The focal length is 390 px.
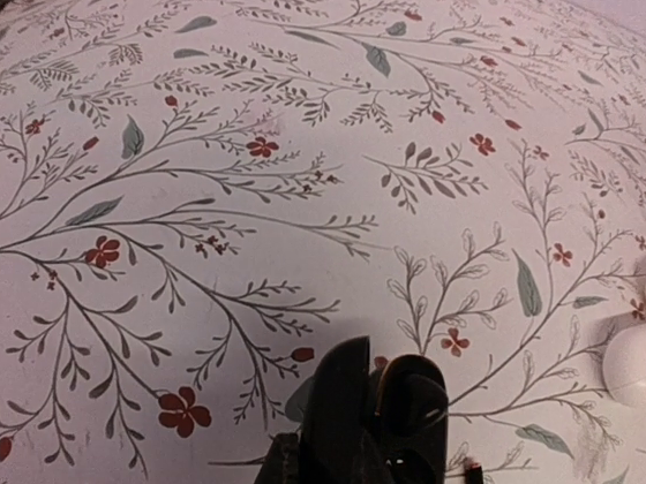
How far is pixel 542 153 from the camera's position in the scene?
0.222 metres

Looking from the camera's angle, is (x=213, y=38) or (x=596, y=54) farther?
(x=596, y=54)

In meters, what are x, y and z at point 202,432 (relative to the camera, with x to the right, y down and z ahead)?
(-0.042, 0.067, 0.123)

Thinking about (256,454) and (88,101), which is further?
(88,101)

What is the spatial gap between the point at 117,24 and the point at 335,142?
0.653ft

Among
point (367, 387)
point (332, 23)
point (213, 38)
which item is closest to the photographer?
point (367, 387)

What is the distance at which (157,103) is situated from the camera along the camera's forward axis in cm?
19.7

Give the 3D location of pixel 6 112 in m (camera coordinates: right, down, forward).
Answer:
(-0.200, -0.083, 0.184)

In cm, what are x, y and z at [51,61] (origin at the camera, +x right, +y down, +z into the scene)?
(-18.9, -12.7, 21.0)

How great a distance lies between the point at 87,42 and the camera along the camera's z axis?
0.224 m

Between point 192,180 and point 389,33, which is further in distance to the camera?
point 389,33

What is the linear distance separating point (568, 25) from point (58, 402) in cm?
56.5

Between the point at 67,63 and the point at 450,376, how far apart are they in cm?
29.1

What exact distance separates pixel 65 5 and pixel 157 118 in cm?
20.7

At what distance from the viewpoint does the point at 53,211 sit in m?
0.156

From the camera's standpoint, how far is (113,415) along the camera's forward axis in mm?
120

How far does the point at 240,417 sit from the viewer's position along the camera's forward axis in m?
0.128

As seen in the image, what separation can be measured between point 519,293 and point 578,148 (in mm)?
143

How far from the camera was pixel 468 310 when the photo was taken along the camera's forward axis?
16.1cm

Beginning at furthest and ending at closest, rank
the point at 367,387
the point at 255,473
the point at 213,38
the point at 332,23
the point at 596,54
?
the point at 596,54
the point at 332,23
the point at 213,38
the point at 255,473
the point at 367,387

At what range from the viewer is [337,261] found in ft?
0.539

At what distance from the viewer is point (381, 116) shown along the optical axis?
213mm

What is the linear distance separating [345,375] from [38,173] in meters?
0.182
